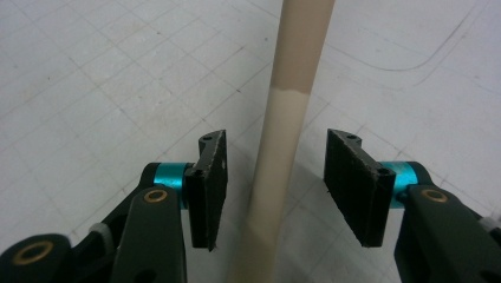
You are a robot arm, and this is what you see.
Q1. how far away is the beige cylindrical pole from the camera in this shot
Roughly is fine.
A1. 10 centimetres

